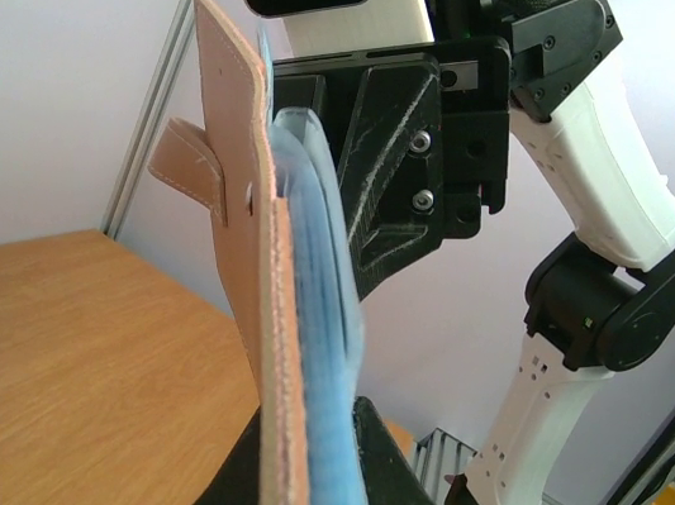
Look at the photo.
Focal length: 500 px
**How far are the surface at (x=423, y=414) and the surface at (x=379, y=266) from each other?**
It comes to 30.5 inches.

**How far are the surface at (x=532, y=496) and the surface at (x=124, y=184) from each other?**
It comes to 32.6 inches.

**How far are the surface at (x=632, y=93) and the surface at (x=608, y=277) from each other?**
It comes to 17.3 inches.

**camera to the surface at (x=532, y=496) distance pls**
Depth: 18.9 inches.

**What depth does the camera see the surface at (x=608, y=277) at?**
I'd say 15.3 inches.

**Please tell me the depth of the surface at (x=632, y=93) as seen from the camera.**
Approximately 27.5 inches.

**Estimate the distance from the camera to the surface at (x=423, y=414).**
Somewhere near 34.0 inches.

